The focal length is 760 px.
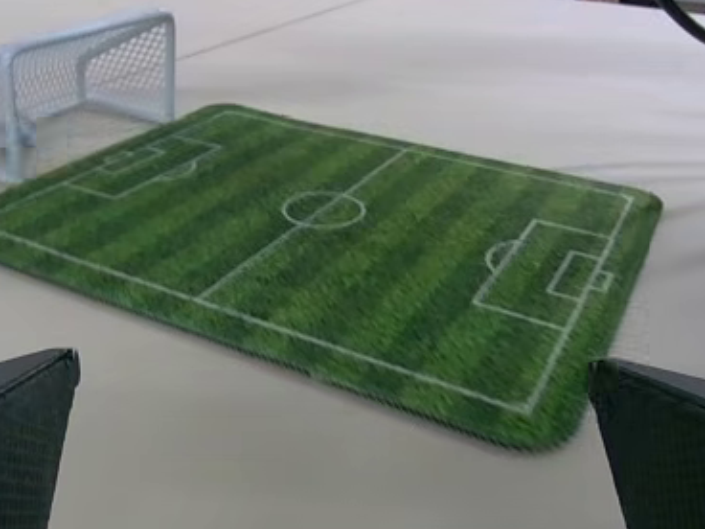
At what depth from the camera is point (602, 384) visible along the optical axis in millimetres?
103

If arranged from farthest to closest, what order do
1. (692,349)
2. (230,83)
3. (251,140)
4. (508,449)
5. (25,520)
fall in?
1. (230,83)
2. (251,140)
3. (692,349)
4. (508,449)
5. (25,520)

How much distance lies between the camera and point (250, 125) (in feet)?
1.267

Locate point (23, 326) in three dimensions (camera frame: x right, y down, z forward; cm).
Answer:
(-9.9, 1.8, 21.8)

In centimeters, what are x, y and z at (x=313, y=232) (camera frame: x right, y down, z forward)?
(-1.5, -1.1, 27.9)

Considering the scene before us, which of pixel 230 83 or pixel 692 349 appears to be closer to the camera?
pixel 692 349

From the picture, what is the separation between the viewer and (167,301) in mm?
231

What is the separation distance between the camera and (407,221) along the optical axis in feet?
0.966

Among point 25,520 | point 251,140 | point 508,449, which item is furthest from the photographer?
point 251,140

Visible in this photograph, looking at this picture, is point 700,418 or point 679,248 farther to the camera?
point 679,248

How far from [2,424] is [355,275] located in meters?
0.184

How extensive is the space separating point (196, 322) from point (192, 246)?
50mm

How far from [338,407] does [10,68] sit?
7.57 inches

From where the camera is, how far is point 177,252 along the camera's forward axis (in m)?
0.261

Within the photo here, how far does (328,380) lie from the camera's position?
201 millimetres

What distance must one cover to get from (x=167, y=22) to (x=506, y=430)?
0.274 m

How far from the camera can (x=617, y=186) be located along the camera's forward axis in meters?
0.340

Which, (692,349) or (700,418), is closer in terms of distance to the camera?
(700,418)

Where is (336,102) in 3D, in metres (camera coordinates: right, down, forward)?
(-0.010, -0.089, 0.429)

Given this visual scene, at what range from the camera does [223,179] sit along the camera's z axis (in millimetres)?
321

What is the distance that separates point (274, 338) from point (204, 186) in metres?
0.117

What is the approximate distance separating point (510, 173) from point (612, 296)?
0.106 m

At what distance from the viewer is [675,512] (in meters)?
0.082
